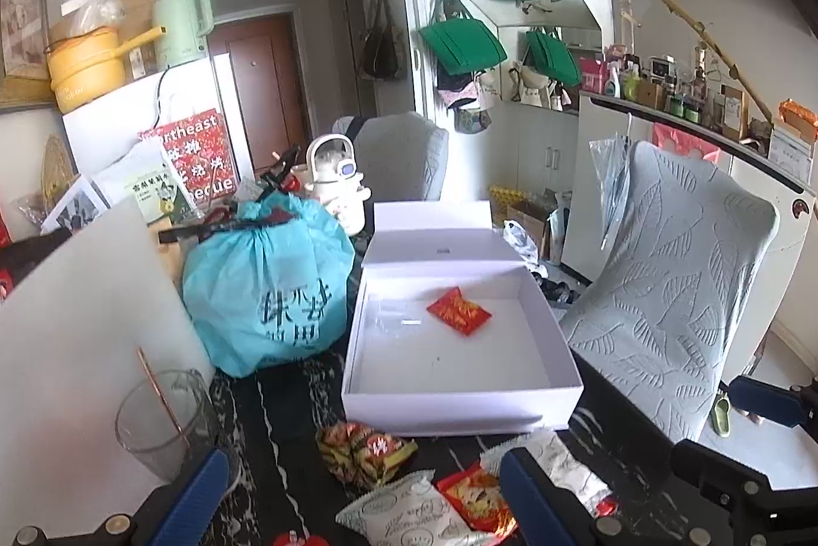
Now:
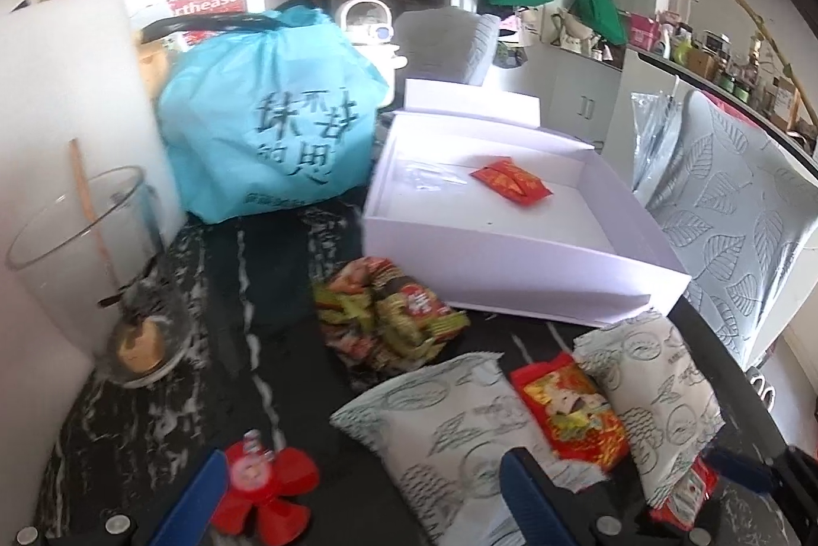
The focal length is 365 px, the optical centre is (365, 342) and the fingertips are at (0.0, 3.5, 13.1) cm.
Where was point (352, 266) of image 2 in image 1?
[337, 427]
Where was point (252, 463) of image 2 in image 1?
out of view
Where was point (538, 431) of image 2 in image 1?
[456, 515]
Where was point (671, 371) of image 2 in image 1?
[550, 465]
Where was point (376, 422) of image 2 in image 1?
[359, 520]
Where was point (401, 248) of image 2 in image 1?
[368, 410]
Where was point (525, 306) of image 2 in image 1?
[458, 429]
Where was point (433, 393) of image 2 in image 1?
[388, 502]
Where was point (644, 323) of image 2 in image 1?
[533, 437]
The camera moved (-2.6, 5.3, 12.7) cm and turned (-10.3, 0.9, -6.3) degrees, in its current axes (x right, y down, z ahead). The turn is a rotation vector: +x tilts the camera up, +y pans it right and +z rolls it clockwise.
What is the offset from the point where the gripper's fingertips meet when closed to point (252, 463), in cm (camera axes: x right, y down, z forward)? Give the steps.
In image 1: out of view, so can't triangulate
Estimated depth ≈ 13.9 cm
Right of the camera ≈ -4.6 cm
Down from the camera ≈ 5.0 cm
From the fingertips = (right, down, depth) - fingertips = (-4.6, 5.0, 13.9) - (0.0, 3.5, 13.1) = (-4.6, 1.5, 0.8) cm
Between the fingers? maybe
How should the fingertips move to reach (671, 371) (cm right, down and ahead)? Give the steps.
In image 1: (550, 465)
Lens distortion: too large to triangulate
Estimated depth ≈ 13.9 cm
Right of the camera ≈ 15.9 cm
Down from the camera ≈ 1.5 cm
From the fingertips = (right, down, depth) - fingertips = (15.9, 1.5, 13.9) - (0.0, 3.5, 13.1) = (15.9, -2.0, 0.8) cm
Between the fingers? no
